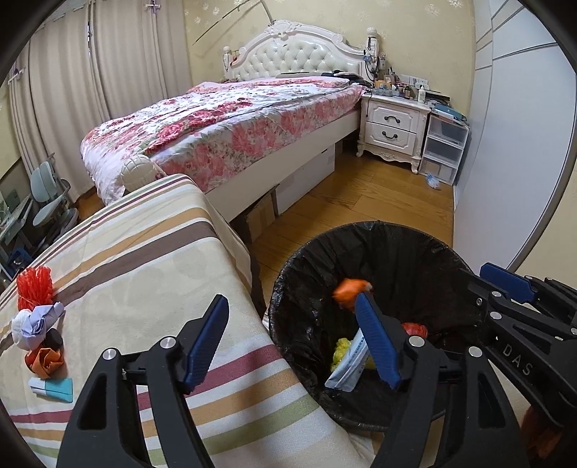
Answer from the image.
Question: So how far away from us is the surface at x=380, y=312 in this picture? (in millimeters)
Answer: 94

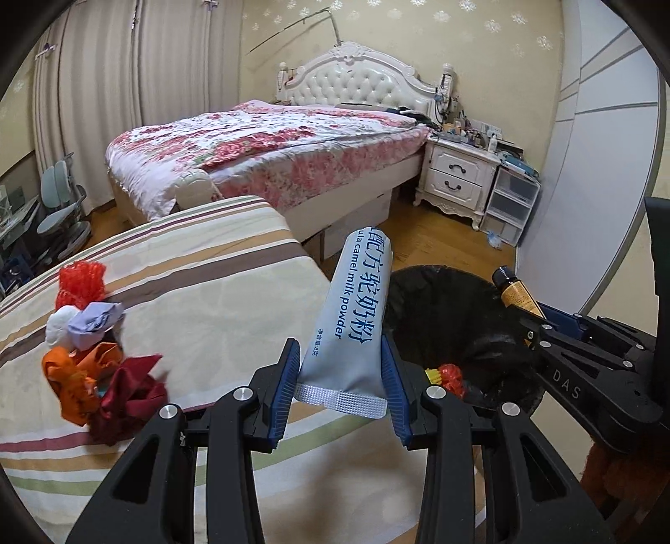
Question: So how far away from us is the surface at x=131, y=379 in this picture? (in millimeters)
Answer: 117

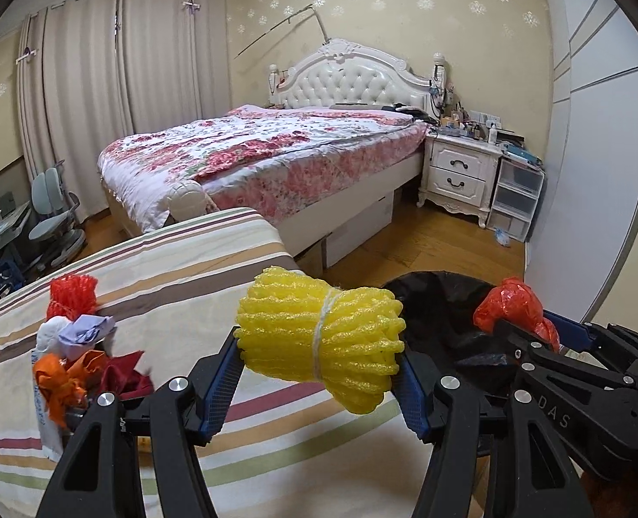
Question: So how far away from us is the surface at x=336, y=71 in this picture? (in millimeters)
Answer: 1997

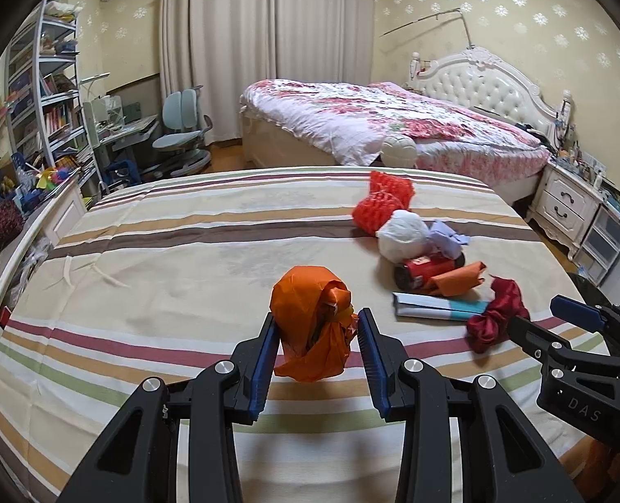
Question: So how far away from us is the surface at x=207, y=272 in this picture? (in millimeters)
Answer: 212

